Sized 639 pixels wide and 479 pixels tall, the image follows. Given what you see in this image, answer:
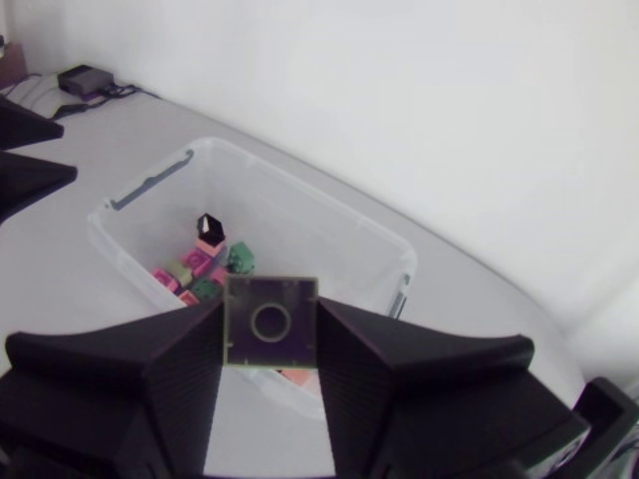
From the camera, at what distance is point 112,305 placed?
33.9cm

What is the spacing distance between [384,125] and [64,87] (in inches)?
39.35

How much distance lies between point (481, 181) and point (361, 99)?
0.269 m

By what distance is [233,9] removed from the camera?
47.0 cm

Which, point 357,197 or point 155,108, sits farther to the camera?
point 155,108

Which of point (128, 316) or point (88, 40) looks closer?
point (128, 316)

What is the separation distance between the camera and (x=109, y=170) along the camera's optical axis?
0.491 m

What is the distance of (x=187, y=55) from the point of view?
58.7 centimetres

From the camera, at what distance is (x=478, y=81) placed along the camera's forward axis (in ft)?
1.289

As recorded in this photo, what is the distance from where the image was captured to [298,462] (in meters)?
0.288

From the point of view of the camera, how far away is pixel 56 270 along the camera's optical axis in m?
0.334

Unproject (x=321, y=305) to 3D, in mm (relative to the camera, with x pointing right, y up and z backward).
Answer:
(1, -21, -96)

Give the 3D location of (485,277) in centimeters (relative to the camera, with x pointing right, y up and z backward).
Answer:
(35.2, -8.2, -56.9)

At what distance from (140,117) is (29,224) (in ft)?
1.321

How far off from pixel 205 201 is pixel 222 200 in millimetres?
28

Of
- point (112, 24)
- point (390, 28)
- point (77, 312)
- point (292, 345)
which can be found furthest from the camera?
point (112, 24)

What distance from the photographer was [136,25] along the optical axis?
0.570m

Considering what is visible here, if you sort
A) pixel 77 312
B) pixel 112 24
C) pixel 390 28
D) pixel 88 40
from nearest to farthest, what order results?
pixel 77 312 < pixel 390 28 < pixel 112 24 < pixel 88 40

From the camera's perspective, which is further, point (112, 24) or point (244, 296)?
point (112, 24)

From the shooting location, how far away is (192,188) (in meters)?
0.353

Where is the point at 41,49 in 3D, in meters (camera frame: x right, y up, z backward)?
(-1.375, 0.977, -0.807)

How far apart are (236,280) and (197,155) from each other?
0.281 meters

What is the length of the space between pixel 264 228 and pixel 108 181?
0.360 m
